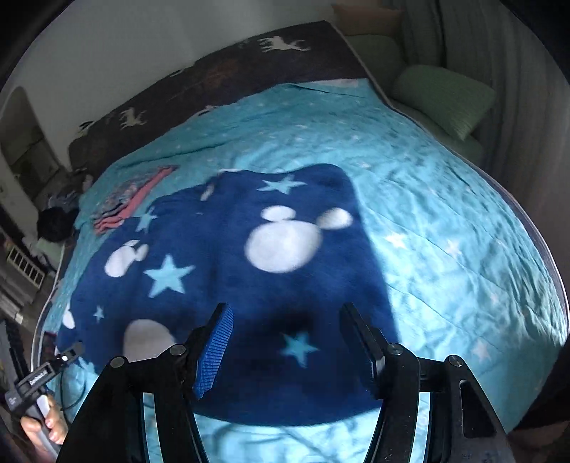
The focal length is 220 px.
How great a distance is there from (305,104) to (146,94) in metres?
0.96

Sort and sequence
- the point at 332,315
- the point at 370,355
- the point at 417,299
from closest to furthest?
the point at 370,355, the point at 332,315, the point at 417,299

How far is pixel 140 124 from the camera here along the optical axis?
0.86 m

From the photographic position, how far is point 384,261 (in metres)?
0.24

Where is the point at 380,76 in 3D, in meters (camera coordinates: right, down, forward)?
(0.464, -0.860, 0.771)

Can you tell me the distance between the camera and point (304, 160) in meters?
0.41

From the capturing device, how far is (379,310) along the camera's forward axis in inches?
5.95

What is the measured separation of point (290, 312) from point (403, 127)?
65.0cm

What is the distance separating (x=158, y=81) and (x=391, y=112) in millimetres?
1228

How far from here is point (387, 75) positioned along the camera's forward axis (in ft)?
2.52

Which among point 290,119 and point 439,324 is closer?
point 439,324

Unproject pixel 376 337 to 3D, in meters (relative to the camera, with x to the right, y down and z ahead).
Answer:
(0.037, 0.036, 0.080)

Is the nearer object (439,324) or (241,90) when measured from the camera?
(439,324)

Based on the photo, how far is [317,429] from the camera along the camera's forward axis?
5.94 inches

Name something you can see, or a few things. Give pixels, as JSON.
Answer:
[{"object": "navy fleece garment", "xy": [249, 278]}]

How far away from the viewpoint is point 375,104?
0.67 meters

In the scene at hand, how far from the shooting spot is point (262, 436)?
144 millimetres

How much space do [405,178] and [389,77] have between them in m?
0.91
